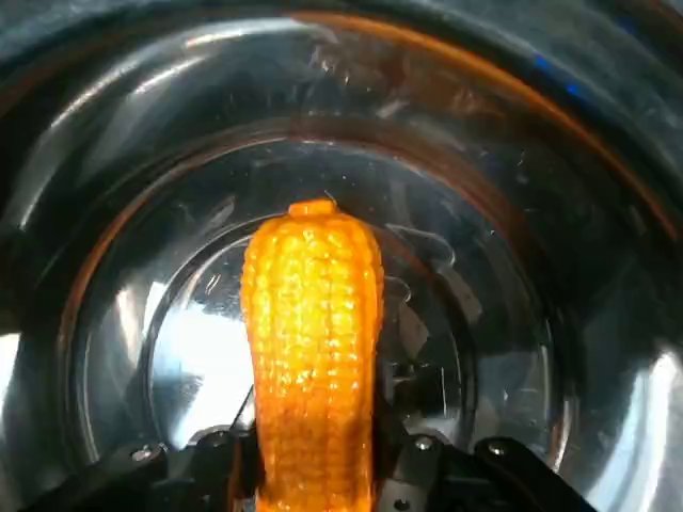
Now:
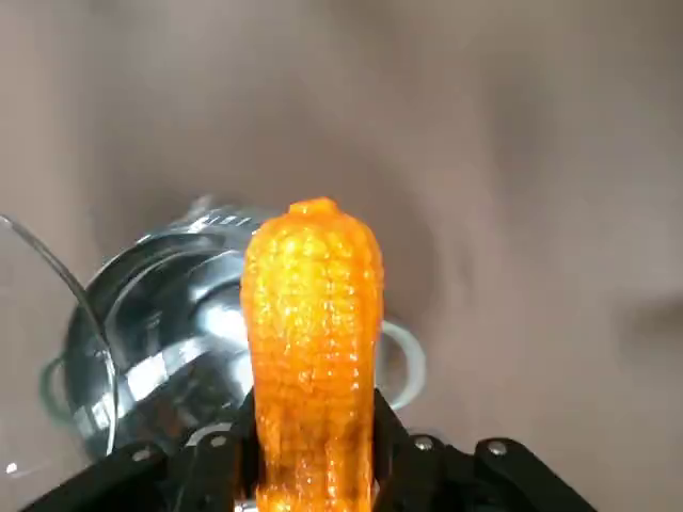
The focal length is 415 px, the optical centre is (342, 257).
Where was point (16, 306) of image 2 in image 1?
out of view
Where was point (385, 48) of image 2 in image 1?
out of view
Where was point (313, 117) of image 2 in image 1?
out of view
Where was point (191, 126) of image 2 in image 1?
out of view
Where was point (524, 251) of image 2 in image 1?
out of view
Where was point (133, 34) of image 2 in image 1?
out of view
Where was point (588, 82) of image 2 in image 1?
out of view
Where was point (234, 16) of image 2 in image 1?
out of view
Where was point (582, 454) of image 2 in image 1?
out of view
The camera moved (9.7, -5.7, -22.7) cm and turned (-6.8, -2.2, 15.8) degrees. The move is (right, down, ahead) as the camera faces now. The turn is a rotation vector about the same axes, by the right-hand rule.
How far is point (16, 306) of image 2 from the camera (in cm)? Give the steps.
In image 1: out of view, so can't triangulate
Estimated depth ≈ 43.5 cm
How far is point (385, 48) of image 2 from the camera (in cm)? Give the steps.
In image 1: out of view, so can't triangulate
Estimated depth ≈ 38.8 cm
